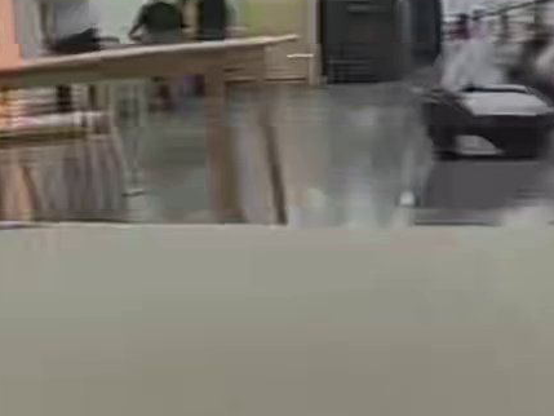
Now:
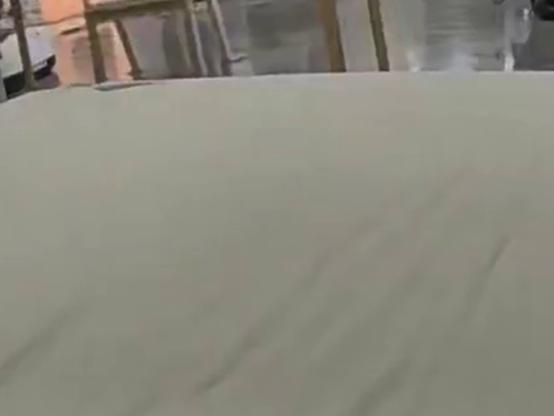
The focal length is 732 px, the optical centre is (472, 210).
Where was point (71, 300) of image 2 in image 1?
out of view
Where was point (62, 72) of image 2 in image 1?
out of view
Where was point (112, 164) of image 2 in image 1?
[3, 310]
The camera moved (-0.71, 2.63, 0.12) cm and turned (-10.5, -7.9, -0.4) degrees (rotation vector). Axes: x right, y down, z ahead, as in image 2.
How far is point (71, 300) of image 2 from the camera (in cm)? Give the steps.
Same point in image 1: out of view, so can't triangulate
Depth by eye ≈ 54.8 cm
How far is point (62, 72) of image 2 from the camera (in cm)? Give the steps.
Same point in image 1: out of view, so can't triangulate
Depth by eye ≈ 395.1 cm
